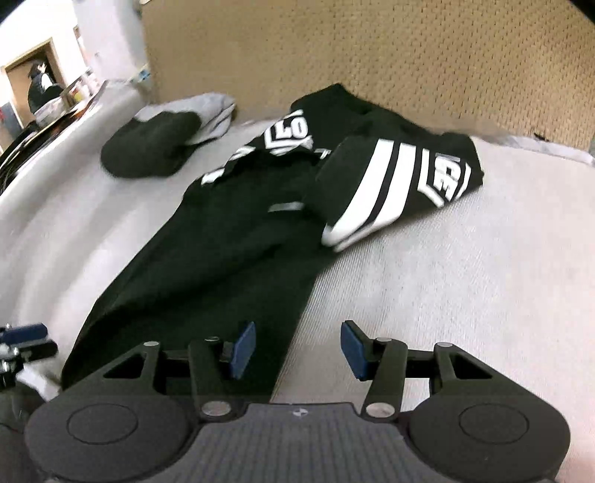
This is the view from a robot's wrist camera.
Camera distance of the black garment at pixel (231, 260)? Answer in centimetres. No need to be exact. 23
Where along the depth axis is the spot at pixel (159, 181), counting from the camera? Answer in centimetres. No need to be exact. 41
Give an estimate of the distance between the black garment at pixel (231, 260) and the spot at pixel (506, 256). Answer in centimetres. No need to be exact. 25
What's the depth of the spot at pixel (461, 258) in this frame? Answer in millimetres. 214
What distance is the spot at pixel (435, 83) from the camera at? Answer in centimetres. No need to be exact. 35
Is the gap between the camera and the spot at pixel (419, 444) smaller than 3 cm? no
